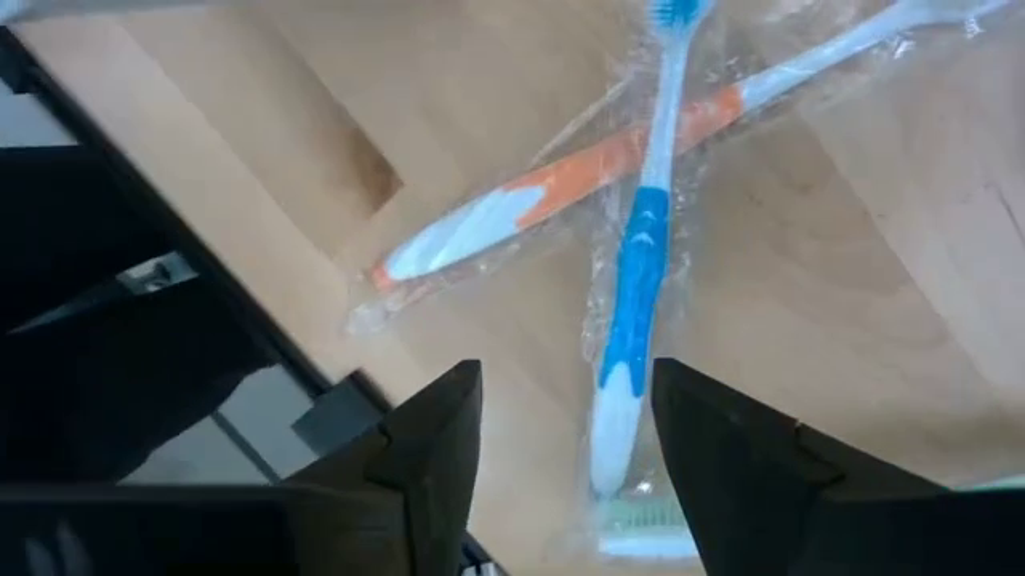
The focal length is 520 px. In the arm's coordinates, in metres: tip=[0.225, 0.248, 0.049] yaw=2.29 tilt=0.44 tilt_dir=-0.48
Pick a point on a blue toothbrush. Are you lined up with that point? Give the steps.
Blue toothbrush: at (639, 304)
Where the gripper would land: (611, 295)
Offset right in the image ≈ 0.008 m
Offset up in the image ≈ -0.002 m
Image right, in the arm's axes = (cos(yaw), sin(yaw)) = (cos(2.29), sin(2.29)) = (-0.659, 0.752)
Image up, in the arm's axes = (-sin(yaw), cos(yaw)) = (-0.752, -0.659)
Move = offset right × image right + offset up × image up = 0.008 × (-0.659, 0.752) + (-0.002) × (-0.752, -0.659) = (-0.004, 0.007) m
New position = tip + move = (0.225, 0.248) + (-0.004, 0.007) = (0.221, 0.255) m
Distance to move = √((-0.004)² + 0.007²) = 0.008 m
Lined up (within 0.02 m)? 0.008 < 0.02, so yes
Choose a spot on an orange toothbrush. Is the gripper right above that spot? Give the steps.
Orange toothbrush: at (553, 191)
Where the gripper would land: (611, 295)
Offset right in the image ≈ -0.020 m
Offset up in the image ≈ 0.024 m
Image right, in the arm's axes = (cos(yaw), sin(yaw)) = (cos(2.29), sin(2.29)) = (-0.659, 0.752)
Image up, in the arm's axes = (-sin(yaw), cos(yaw)) = (-0.752, -0.659)
Move = offset right × image right + offset up × image up = -0.020 × (-0.659, 0.752) + 0.024 × (-0.752, -0.659) = (-0.005, -0.031) m
New position = tip + move = (0.225, 0.248) + (-0.005, -0.031) = (0.220, 0.217) m
Distance to move = √((-0.005)² + (-0.031)²) = 0.031 m
Lined up (within 0.02 m)? 0.031 ≥ 0.02, so no
